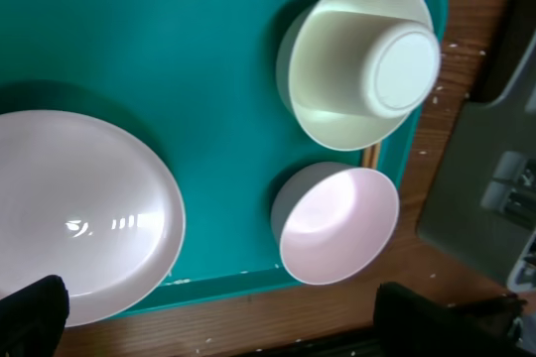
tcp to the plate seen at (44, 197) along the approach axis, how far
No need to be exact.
About 14 centimetres along the axis.
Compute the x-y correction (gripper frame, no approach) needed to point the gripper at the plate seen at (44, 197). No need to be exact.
It's 14 centimetres left and 5 centimetres down.
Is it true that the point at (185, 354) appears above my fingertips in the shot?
No.
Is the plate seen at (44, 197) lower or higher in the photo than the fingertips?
The plate seen at (44, 197) is higher in the photo.
